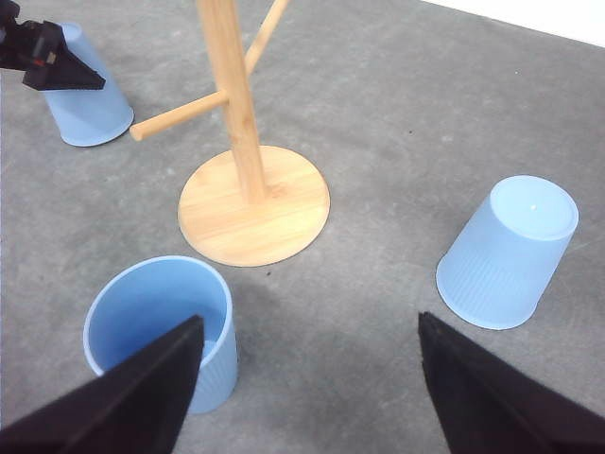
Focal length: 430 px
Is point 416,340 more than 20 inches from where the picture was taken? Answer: No.
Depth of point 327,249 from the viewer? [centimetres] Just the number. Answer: 40.2
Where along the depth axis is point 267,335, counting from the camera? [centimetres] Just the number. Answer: 35.3
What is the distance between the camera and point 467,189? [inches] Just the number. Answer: 17.4
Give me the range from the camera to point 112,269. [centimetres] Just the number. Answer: 39.4
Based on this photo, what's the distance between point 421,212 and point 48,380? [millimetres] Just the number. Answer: 354
